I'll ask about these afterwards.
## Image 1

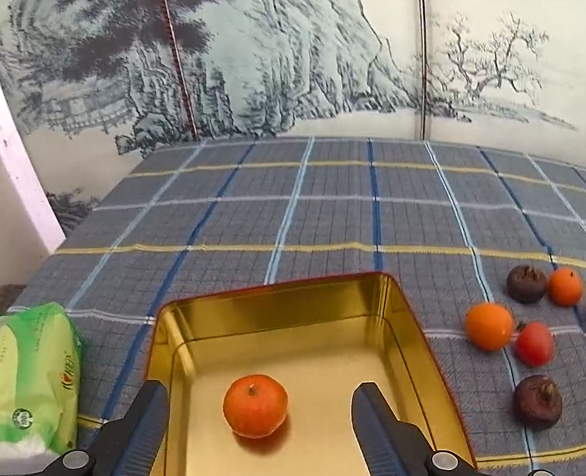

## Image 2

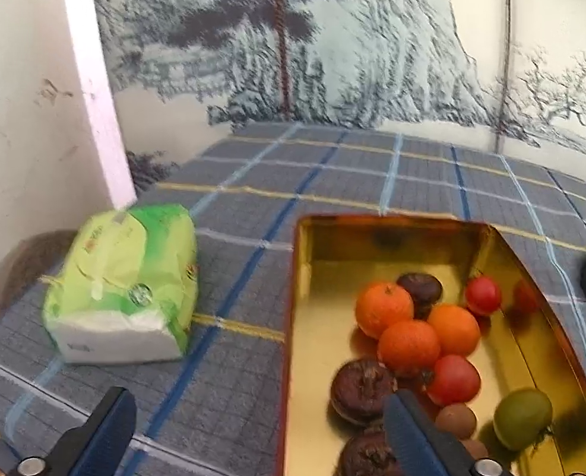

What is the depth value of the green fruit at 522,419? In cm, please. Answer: Approximately 15.4 cm.
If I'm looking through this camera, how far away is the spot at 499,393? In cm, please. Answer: Approximately 20.1 cm.
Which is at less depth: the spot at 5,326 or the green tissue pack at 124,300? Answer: The green tissue pack at 124,300.
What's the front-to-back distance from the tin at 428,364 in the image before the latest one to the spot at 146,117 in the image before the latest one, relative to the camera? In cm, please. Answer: Approximately 53.7 cm.
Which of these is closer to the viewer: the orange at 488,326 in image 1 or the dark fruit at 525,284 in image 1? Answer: The orange.
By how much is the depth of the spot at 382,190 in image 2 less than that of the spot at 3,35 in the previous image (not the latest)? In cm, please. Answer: 11.6 cm.
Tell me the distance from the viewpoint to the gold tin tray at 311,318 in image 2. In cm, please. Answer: Approximately 26.4 cm.
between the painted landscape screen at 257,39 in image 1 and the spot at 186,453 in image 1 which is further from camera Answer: The painted landscape screen at 257,39 in image 1.
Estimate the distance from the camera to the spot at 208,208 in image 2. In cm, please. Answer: Approximately 42.1 cm.
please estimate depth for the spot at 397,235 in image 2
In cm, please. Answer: Approximately 30.2 cm.
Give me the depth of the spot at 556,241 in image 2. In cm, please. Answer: Approximately 36.6 cm.
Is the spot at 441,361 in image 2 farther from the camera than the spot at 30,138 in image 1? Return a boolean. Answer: False
